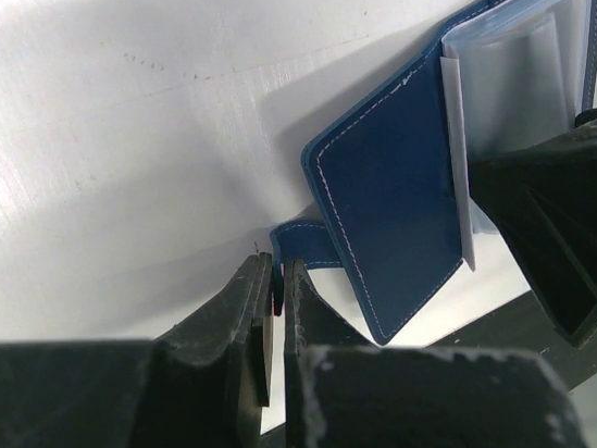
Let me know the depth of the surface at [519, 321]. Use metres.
Around 0.271 meters.

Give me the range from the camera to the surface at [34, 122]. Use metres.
That's 0.116 meters.

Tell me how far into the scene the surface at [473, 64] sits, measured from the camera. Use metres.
Close to 0.157 meters.

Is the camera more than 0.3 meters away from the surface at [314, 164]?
No.

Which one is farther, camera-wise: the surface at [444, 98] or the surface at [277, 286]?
The surface at [444, 98] is the farther one.

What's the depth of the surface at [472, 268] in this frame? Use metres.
Close to 0.208 meters.

